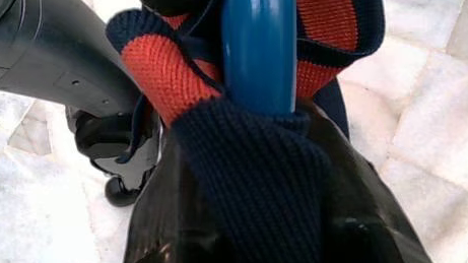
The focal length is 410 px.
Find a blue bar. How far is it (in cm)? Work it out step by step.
Pixel: (259, 17)
Edges: (223, 8), (294, 8)
Apparent size = 294 - 223 = 71 px
Real size: about 1.1 cm
Distance = focal length * real size / apparent size = 410 * 1.1 / 71 = 6.4 cm
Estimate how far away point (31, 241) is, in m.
0.78
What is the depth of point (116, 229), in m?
0.78
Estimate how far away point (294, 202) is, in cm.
5.8
